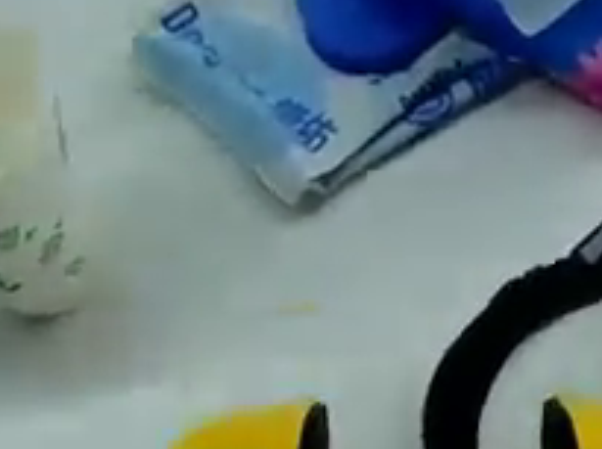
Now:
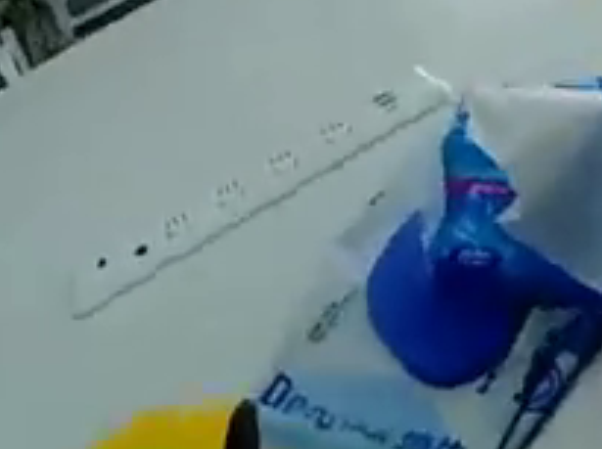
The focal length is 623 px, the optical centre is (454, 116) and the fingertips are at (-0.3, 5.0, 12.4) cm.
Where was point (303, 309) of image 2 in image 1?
out of view
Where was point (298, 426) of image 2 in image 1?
[184, 53]
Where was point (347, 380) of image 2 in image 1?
[249, 31]
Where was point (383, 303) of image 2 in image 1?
out of view
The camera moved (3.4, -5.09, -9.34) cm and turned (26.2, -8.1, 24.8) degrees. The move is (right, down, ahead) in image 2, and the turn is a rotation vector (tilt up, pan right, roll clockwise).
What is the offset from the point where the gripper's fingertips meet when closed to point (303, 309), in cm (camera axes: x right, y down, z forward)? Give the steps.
Match in image 1: out of view, so can't triangulate
Estimated depth ≈ 31.8 cm
Right of the camera ≈ -8.1 cm
Down from the camera ≈ 10.4 cm
Offset = (right, down, depth) - fingertips = (-8.1, 10.4, 31.8) - (-0.3, 5.0, 12.4) = (-7.8, 5.4, 19.4) cm
Would closing now pinch that exact spot? no
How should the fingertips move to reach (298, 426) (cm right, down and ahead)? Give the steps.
Match in image 1: (184, 53)
Lens distortion: too large to triangulate
Estimated depth ≈ 24.3 cm
Right of the camera ≈ -6.9 cm
Down from the camera ≈ 13.6 cm
Offset = (right, down, depth) - fingertips = (-6.9, 13.6, 24.3) - (-0.3, 5.0, 12.4) = (-6.6, 8.6, 11.9) cm
Would closing now pinch that exact spot? no
